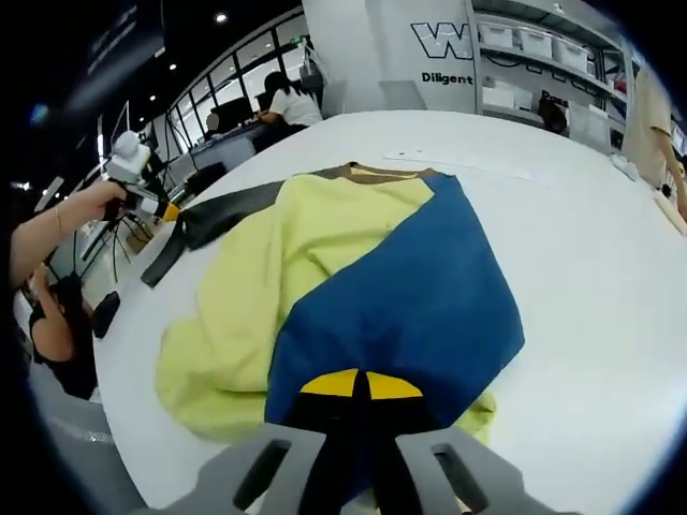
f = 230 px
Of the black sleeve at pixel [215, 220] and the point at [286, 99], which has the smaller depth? The black sleeve at pixel [215, 220].
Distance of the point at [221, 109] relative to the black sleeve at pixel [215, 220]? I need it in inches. 107.0 inches.
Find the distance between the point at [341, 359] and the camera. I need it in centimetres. 11.5 centimetres.
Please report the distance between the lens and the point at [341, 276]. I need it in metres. 0.155 metres.
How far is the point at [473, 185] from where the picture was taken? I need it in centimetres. 24.7 centimetres.
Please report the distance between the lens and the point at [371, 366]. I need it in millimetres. 110 millimetres.
